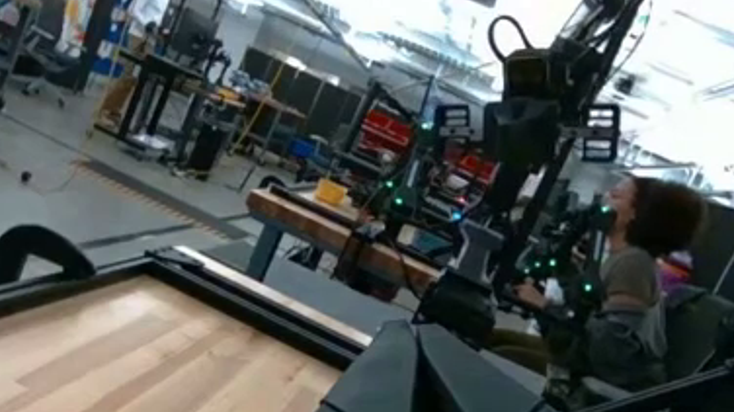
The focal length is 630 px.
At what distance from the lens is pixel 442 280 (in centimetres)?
74.2

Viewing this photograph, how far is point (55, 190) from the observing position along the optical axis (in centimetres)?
406.6

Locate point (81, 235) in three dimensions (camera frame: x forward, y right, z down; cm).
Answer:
(348.9, -158.9, 16.5)

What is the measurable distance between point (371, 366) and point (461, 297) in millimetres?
650

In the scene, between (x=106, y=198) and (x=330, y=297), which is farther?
(x=106, y=198)

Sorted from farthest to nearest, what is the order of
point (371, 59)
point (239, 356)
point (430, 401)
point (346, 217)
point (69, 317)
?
point (371, 59), point (346, 217), point (239, 356), point (69, 317), point (430, 401)

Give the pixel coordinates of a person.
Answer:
[637, 272]

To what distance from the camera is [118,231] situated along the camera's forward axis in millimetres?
3827

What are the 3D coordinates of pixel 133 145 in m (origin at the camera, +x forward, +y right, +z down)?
(5.893, -2.166, -0.555)

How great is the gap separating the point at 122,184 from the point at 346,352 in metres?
4.57

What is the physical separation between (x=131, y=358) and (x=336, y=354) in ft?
0.88

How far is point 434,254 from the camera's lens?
2.03 metres

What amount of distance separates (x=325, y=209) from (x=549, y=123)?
4.763 feet

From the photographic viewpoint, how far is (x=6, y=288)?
1.777ft

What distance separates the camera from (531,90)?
2.137 feet

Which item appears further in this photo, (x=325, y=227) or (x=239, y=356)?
(x=325, y=227)

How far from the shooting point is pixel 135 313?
65.1cm

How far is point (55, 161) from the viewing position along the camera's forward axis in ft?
15.63
